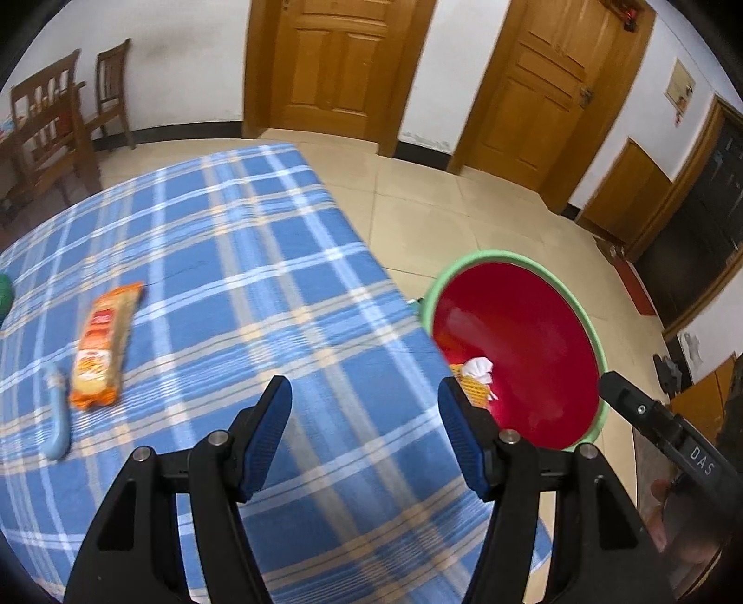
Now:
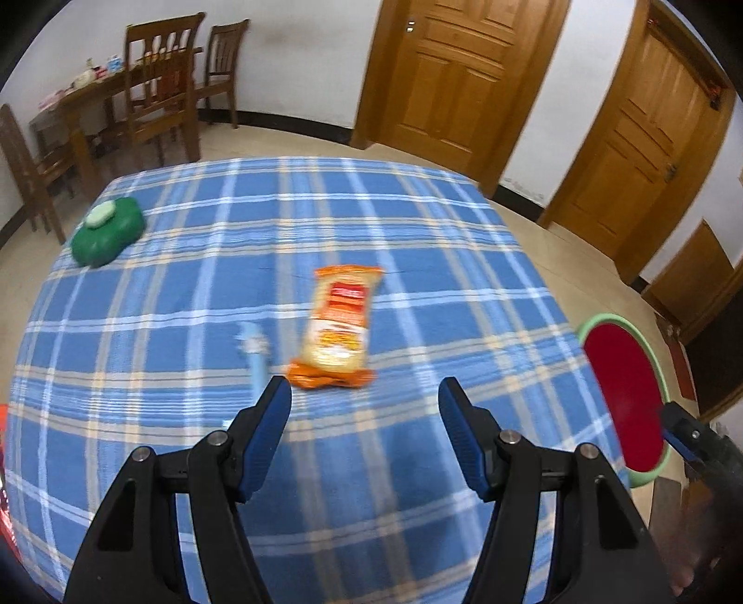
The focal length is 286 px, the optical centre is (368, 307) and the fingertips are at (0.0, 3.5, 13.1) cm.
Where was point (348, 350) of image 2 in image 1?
[94, 373]
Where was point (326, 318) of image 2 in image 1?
[83, 348]
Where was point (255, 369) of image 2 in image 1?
[53, 402]
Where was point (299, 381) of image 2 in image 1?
[79, 405]
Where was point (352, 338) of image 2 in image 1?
[97, 362]
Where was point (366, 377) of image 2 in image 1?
[109, 396]
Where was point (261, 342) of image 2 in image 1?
[55, 378]
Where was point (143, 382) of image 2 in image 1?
[5, 431]
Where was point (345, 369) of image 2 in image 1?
[93, 391]
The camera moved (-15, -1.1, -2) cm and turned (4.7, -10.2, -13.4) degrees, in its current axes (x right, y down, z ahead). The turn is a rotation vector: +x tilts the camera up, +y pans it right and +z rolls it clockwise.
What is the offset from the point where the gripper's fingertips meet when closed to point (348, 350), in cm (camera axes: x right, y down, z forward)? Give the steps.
In image 1: (94, 373)
Lens distortion: too large to triangulate
Estimated depth ≈ 16.5 cm
Right of the camera = (x − centre x) × depth ÷ focal length = (348 − 368) × 16.5 ÷ 286 = -1.2 cm
Down from the camera = (y − centre y) × depth ÷ focal length = (350 − 307) × 16.5 ÷ 286 = 2.5 cm
Offset = (right, down, depth) − fingertips = (-1.2, 2.5, 16.5) − (0.0, 3.5, 13.1) = (-1.2, -1.0, 3.4) cm
Would closing now pinch that exact spot? no
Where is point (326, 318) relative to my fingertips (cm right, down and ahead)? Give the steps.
In image 1: (83, 348)
Lens distortion: too large to triangulate
Estimated depth ≈ 17.5 cm
Right of the camera = (x − centre x) × depth ÷ focal length = (326 − 368) × 17.5 ÷ 286 = -2.6 cm
Down from the camera = (y − centre y) × depth ÷ focal length = (318 − 307) × 17.5 ÷ 286 = 0.7 cm
Offset = (right, down, depth) − fingertips = (-2.6, 0.7, 17.5) − (0.0, 3.5, 13.1) = (-2.6, -2.8, 4.4) cm
Would closing now pinch that exact spot? no
